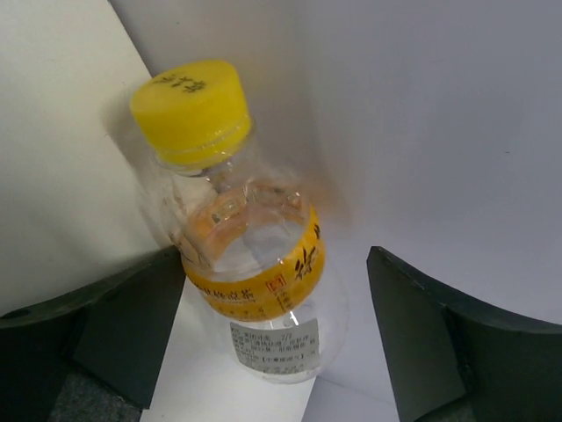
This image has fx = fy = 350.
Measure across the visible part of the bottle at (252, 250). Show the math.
Actual size ≈ 12.7 cm
Endpoints: (177, 67), (305, 379)
Size in the image = √((305 - 177)² + (379 - 67)²) = 337 px
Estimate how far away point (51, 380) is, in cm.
6.9
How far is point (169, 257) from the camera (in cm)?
13.1
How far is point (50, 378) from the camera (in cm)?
6.8
